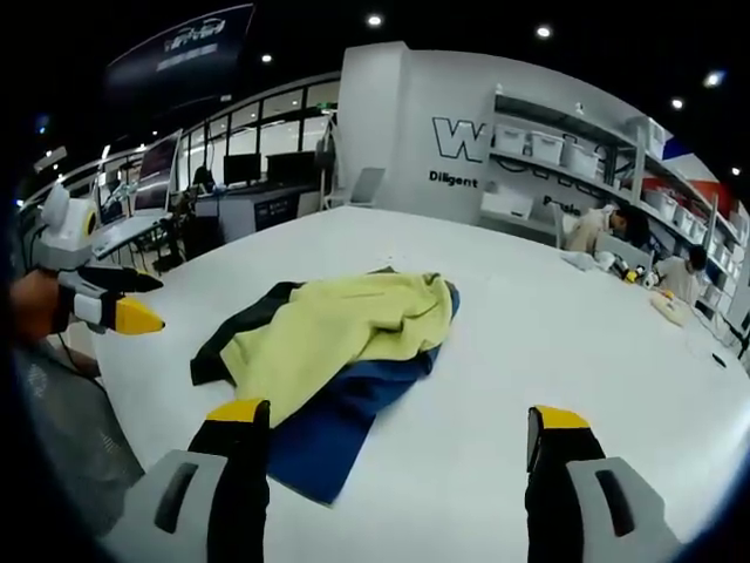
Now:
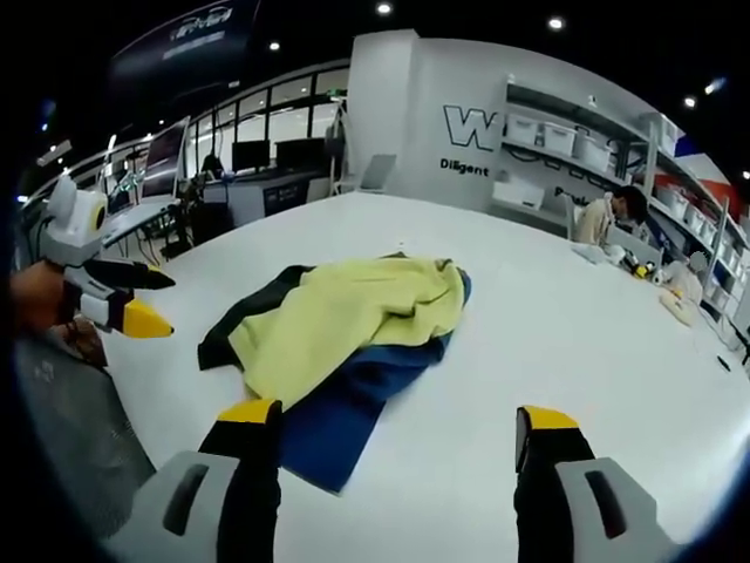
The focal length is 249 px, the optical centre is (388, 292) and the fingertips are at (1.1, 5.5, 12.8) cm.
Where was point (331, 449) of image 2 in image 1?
[322, 462]
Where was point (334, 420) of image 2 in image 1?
[324, 434]
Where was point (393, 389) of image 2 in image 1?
[382, 403]
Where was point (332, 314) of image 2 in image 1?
[321, 330]
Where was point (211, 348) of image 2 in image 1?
[203, 364]
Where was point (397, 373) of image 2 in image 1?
[386, 387]
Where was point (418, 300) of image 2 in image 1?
[406, 315]
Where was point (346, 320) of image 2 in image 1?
[335, 336]
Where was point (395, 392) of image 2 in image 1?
[384, 406]
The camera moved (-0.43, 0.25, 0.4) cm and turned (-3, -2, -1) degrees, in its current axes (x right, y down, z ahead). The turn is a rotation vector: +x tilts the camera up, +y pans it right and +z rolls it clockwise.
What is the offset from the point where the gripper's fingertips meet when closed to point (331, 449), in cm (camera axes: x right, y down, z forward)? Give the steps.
Same point in image 1: (322, 462)
Lens distortion: too large to triangulate
Depth ≈ 17.0 cm
Right of the camera ≈ -4.7 cm
Down from the camera ≈ 12.7 cm
From the fingertips = (right, down, depth) - fingertips = (-4.7, 12.7, 17.0) - (1.1, 5.5, 12.8) = (-5.8, 7.2, 4.2) cm
Between the fingers? no
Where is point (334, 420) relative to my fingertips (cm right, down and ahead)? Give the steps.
Same point in image 1: (324, 434)
Lens distortion: too large to triangulate
Depth ≈ 19.4 cm
Right of the camera ≈ -4.8 cm
Down from the camera ≈ 11.2 cm
From the fingertips = (right, down, depth) - fingertips = (-4.8, 11.2, 19.4) - (1.1, 5.5, 12.8) = (-5.9, 5.7, 6.6) cm
Between the fingers? no
